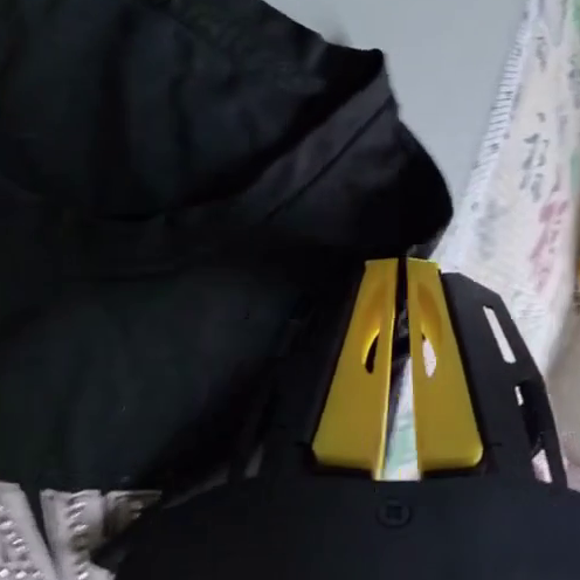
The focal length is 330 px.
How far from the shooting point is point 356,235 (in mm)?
188

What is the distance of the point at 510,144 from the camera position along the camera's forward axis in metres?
0.296

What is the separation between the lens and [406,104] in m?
0.181

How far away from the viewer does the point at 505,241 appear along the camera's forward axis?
1.163 feet

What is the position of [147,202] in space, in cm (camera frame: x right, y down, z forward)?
(-5.8, -3.2, 12.5)

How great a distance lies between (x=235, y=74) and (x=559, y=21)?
23.22 inches

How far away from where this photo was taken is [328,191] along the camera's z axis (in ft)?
0.541

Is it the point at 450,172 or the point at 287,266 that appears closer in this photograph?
the point at 287,266

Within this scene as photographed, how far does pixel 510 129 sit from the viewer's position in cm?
28.4

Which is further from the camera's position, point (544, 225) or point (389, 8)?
point (544, 225)

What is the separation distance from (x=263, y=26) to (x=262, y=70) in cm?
2.1

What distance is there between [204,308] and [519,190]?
406 millimetres

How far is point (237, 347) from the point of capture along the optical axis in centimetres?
17.1

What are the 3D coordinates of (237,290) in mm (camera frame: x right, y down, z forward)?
(-25, 0, 161)

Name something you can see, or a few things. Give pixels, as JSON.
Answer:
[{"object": "black short sleeve shirt", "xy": [106, 151]}]

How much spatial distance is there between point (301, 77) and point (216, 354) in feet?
0.453

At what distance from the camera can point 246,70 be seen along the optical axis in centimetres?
12.4

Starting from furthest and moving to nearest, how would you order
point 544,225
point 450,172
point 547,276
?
1. point 547,276
2. point 544,225
3. point 450,172
